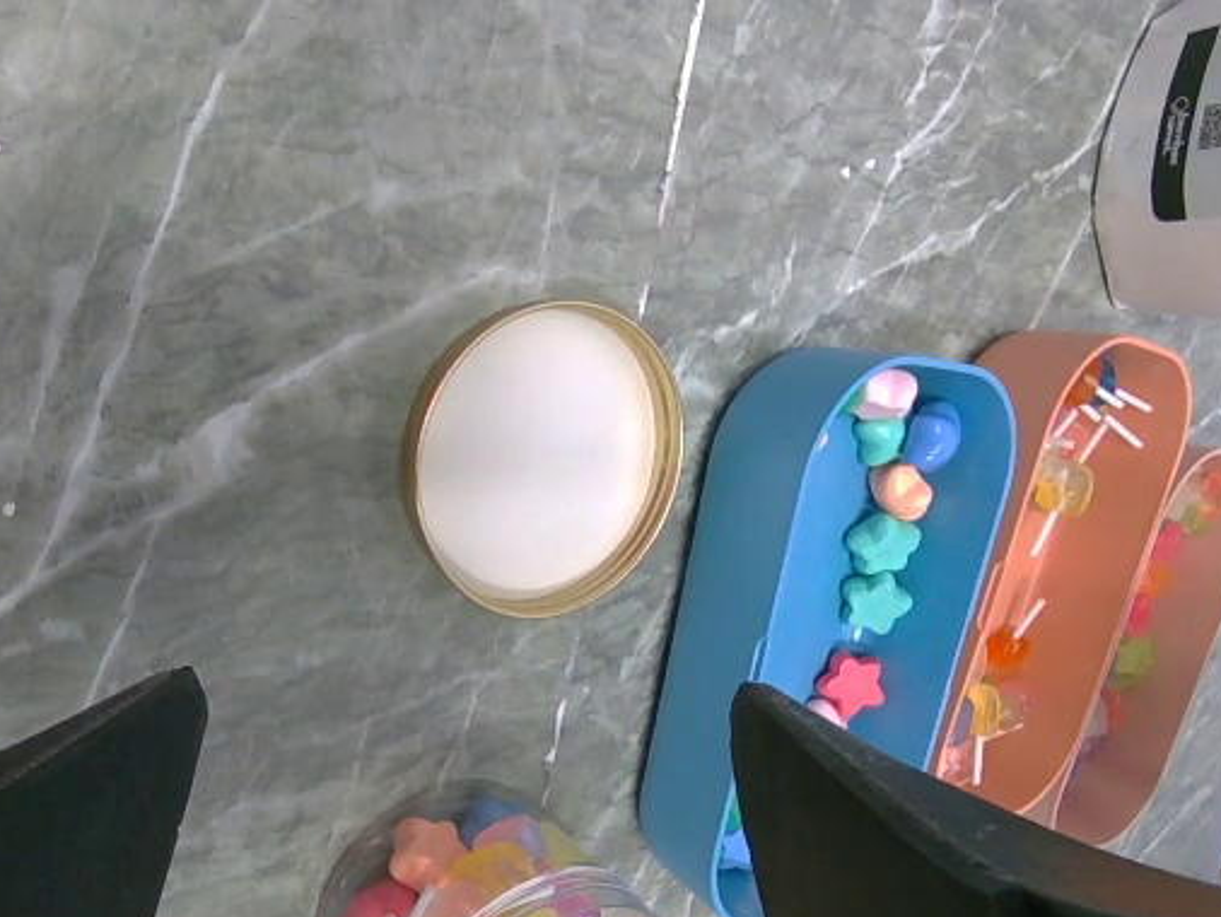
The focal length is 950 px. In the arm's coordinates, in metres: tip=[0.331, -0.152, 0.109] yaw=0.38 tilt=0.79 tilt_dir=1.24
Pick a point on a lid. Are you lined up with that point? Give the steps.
Lid: at (546, 421)
Spot straight below the gripper: (257, 552)
Gap right in the image ~ 0.080 m
Gap up in the image ~ 0.026 m
Image right, in the arm's axes = (cos(yaw), sin(yaw)) = (cos(0.38), sin(0.38)) = (0.929, 0.371)
Image up, in the arm's axes = (-sin(yaw), cos(yaw)) = (-0.371, 0.929)
Move = gap right * image right + gap up * image up = 0.080 * (0.929, 0.371) + 0.026 * (-0.371, 0.929) = (0.065, 0.054) m
Target = tip + move = (0.331, -0.152) + (0.065, 0.054) = (0.396, -0.098) m
Distance to move = sqrt(0.065**2 + 0.054**2) = 0.085 m
Lined up (within 0.02 m)? 0.085 >= 0.02, so no
